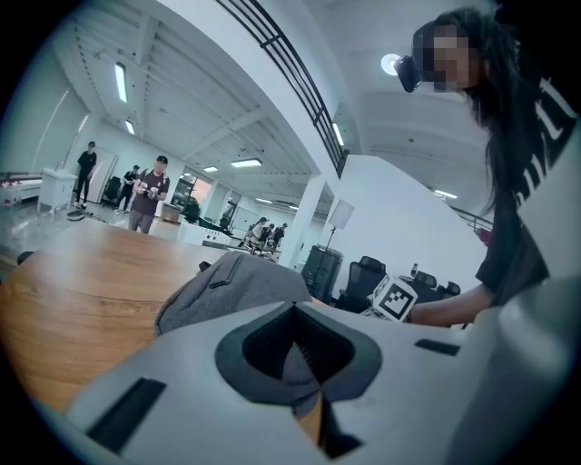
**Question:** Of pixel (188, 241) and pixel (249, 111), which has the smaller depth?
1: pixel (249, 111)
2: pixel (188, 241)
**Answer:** 1

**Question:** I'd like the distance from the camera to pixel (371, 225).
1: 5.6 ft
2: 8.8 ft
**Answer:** 2

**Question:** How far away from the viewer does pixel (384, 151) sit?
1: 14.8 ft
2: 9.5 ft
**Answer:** 1

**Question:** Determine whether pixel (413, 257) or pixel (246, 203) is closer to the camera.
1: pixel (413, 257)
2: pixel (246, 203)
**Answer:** 1

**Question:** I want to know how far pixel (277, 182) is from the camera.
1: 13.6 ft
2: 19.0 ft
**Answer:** 1

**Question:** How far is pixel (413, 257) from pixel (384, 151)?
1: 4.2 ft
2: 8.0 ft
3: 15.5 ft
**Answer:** 3

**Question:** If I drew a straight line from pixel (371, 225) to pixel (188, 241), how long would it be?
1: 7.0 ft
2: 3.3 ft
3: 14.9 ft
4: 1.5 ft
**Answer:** 3

